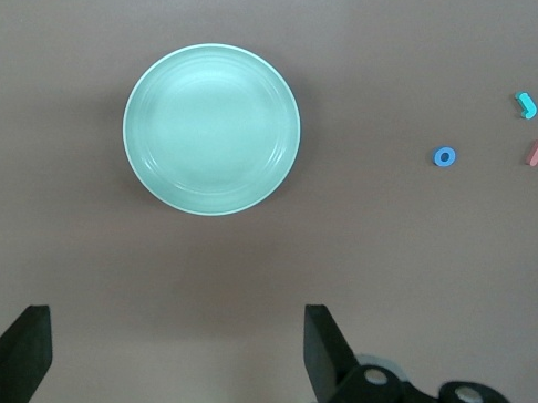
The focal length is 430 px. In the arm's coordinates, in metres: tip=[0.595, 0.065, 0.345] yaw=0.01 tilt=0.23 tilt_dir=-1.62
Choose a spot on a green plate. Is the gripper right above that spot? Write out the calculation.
Green plate: at (214, 124)
Where the gripper would land: (200, 111)
Gap right in the picture ≈ 0.016 m
Gap up in the picture ≈ -0.016 m
Picture right, in the arm's axes = (cos(yaw), sin(yaw)) = (cos(0.01), sin(0.01)) = (1.000, 0.010)
Picture up, in the arm's axes = (-sin(yaw), cos(yaw)) = (-0.010, 1.000)
Move = gap right × picture right + gap up × picture up = 0.016 × (1.000, 0.010) + (-0.016) × (-0.010, 1.000) = (0.016, -0.016) m
Target = tip + move = (0.595, 0.065) + (0.016, -0.016) = (0.611, 0.049) m
Length of the move = √(0.016² + (-0.016)²) = 0.023 m
Lined up (within 0.02 m)? 0.023 ≥ 0.02, so no
